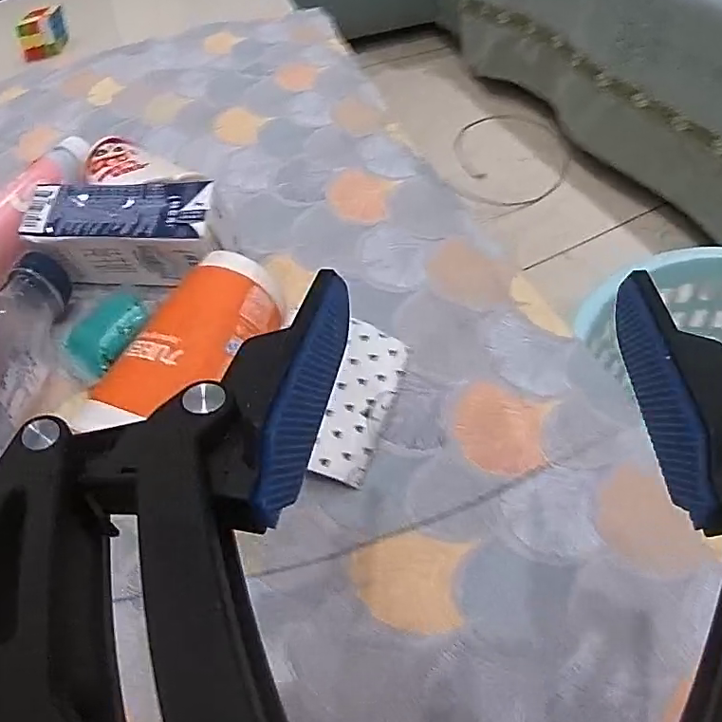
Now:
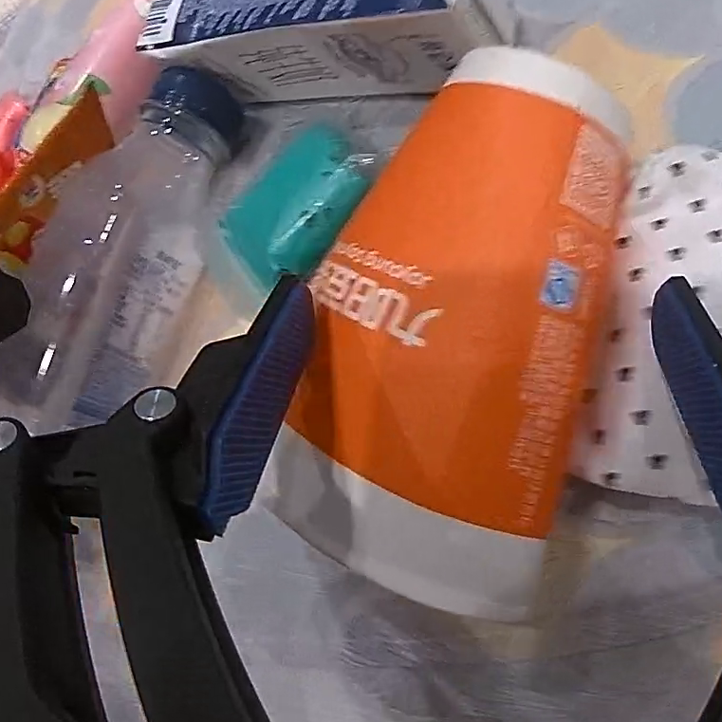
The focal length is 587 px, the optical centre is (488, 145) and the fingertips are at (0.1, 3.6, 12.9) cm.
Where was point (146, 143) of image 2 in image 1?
[16, 294]
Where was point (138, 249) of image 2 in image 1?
[7, 357]
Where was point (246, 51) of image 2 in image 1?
[87, 248]
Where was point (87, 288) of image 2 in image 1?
out of view
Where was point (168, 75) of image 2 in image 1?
[30, 254]
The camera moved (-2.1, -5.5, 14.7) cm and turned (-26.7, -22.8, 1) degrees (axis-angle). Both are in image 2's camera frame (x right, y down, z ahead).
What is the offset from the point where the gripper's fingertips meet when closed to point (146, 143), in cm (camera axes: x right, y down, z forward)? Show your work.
Match in image 1: (16, 294)
Lens distortion: too large to triangulate
Depth by eye ≈ 17.7 cm
Right of the camera ≈ -11.8 cm
Down from the camera ≈ -0.1 cm
From the fingertips = (right, down, depth) − fingertips = (-11.8, -0.1, 17.7) − (0.1, 3.6, 12.9) = (-11.9, -3.7, 4.8) cm
Is that point where the fingertips would close? no
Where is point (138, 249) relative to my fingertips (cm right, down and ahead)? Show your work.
Match in image 1: (7, 357)
Lens distortion: too large to triangulate
Depth by eye ≈ 16.6 cm
Right of the camera ≈ -11.5 cm
Down from the camera ≈ 3.4 cm
From the fingertips = (right, down, depth) − fingertips = (-11.5, 3.4, 16.6) − (0.1, 3.6, 12.9) = (-11.6, -0.2, 3.7) cm
Is that point where the fingertips would close? no
